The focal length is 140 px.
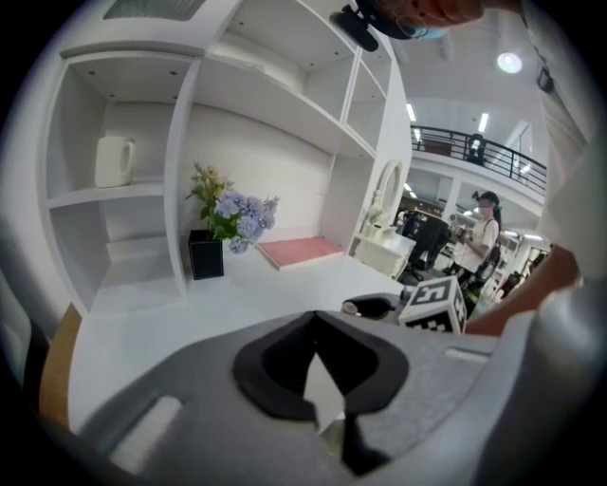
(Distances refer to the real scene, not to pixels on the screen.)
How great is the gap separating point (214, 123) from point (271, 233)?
514mm

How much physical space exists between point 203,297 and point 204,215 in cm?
23.7

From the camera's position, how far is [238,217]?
0.293m

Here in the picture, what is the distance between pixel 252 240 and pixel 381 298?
0.296 m

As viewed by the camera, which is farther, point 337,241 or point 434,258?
point 434,258

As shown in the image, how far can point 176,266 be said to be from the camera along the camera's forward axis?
24.4 centimetres

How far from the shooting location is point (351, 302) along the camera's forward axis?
10.36 inches

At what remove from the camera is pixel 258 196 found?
575 mm

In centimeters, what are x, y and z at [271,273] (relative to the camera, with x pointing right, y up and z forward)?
(-12.7, -11.3, 47.8)

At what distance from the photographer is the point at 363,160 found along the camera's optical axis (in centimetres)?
64.1

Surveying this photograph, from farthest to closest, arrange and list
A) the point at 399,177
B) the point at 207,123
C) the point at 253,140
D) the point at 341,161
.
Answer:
the point at 399,177 → the point at 341,161 → the point at 253,140 → the point at 207,123

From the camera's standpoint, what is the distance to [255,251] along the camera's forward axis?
1.943 feet

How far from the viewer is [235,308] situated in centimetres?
30.9

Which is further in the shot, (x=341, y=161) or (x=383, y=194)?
(x=383, y=194)

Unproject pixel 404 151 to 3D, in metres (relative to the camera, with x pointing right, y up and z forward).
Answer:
(1.303, 1.222, 1.538)

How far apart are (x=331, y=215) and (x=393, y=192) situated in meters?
1.438

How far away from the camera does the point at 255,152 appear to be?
486 millimetres
